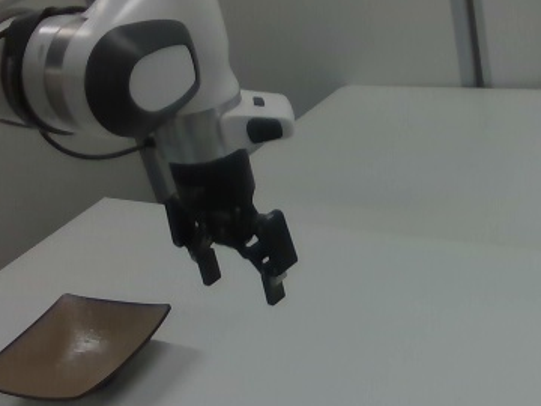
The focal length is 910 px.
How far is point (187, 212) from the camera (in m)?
0.936
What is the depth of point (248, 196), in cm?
88.0
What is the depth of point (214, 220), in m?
0.905
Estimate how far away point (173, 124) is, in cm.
81.1
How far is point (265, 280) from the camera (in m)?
0.910
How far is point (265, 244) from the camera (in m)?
0.877
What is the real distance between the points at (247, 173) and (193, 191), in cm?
5.4
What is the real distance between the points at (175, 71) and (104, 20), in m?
0.065
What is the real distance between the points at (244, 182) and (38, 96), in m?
0.206
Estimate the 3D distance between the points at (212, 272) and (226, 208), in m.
0.130
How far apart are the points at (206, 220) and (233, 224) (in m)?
0.033
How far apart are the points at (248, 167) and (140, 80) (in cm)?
17.8
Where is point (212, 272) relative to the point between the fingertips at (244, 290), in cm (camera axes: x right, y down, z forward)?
-3.7, -1.9, 1.7
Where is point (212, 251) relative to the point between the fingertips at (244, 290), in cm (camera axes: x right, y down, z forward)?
-3.5, -4.1, 1.0
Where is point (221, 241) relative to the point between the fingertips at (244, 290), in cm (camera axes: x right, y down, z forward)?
-1.5, -5.0, -4.3
